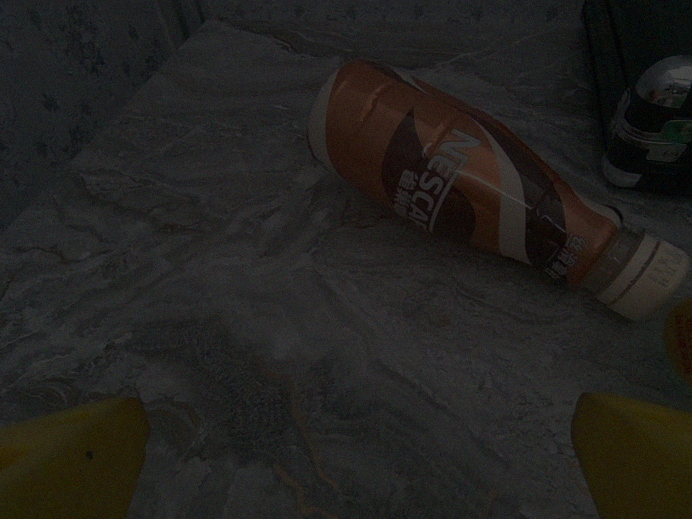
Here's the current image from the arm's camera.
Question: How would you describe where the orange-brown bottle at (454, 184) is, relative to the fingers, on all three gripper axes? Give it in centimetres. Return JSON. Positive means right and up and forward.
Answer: {"right_cm": 3.9, "up_cm": 2.6, "forward_cm": 9.7}

